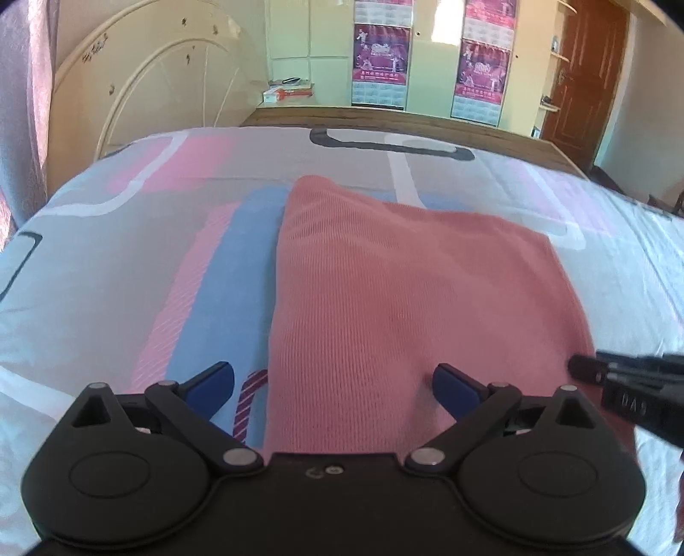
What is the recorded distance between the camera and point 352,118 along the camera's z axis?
1.558 m

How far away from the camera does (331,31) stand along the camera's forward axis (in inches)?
64.27

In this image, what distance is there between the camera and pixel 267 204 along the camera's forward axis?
33.0 cm

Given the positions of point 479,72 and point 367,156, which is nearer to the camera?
point 367,156

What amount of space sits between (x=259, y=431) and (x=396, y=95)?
2.361 m

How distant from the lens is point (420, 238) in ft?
0.845

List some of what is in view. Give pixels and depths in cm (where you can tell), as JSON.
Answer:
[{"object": "cream arched headboard", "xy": [141, 86], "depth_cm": 68.3}, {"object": "brown door", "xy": [586, 77]}, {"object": "folded pink knit garment", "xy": [406, 291], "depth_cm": 21.7}]

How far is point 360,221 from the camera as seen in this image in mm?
263

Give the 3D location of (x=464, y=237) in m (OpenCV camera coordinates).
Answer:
(0.117, -0.046, 0.266)

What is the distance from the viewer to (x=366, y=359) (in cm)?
18.0

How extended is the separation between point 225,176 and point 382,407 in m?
0.333

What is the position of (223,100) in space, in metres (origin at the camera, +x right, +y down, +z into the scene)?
(-0.518, -0.886, 1.238)

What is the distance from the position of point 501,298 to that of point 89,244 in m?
0.410

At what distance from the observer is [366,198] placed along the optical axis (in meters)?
0.304

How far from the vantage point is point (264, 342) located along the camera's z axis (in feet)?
0.734

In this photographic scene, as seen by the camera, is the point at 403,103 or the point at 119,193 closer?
the point at 119,193

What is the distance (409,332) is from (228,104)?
154.9 centimetres

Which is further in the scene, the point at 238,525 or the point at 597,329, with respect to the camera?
the point at 597,329
